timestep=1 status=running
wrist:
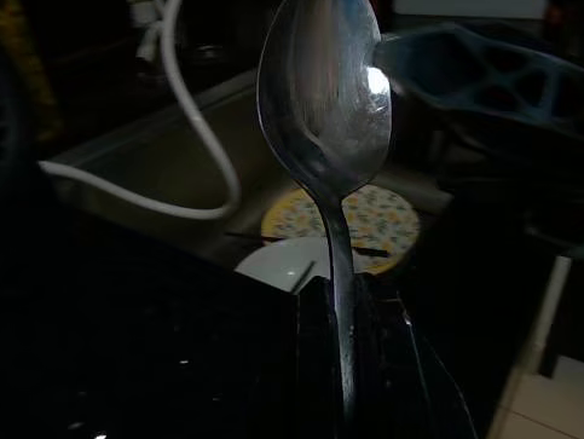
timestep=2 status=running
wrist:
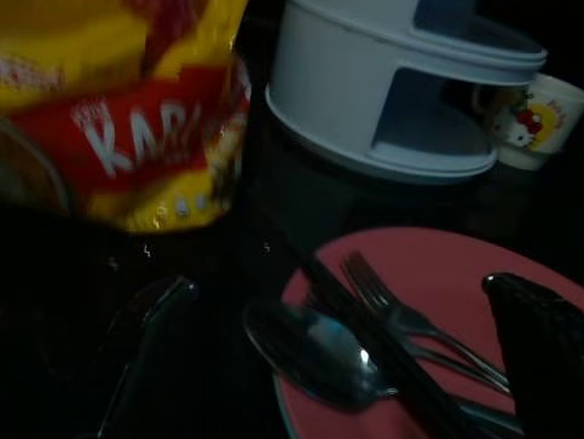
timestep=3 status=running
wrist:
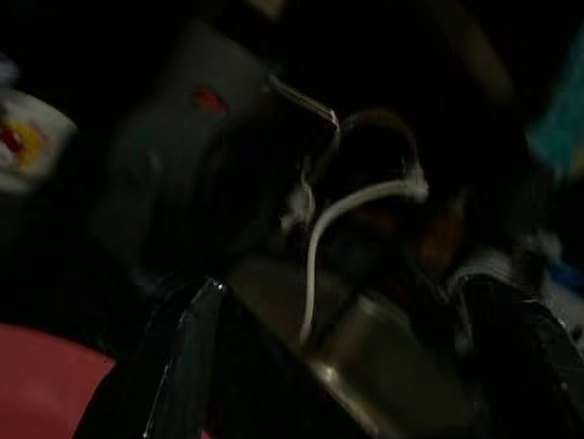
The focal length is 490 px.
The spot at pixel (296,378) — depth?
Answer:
Roughly 16.5 inches
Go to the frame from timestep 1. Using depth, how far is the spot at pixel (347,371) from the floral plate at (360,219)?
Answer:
Roughly 24.5 inches
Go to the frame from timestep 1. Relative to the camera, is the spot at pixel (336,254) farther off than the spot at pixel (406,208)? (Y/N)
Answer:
N
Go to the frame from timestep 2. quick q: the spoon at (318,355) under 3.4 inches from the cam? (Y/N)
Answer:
N
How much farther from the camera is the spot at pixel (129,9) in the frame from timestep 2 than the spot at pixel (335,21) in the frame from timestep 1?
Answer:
4.7 inches
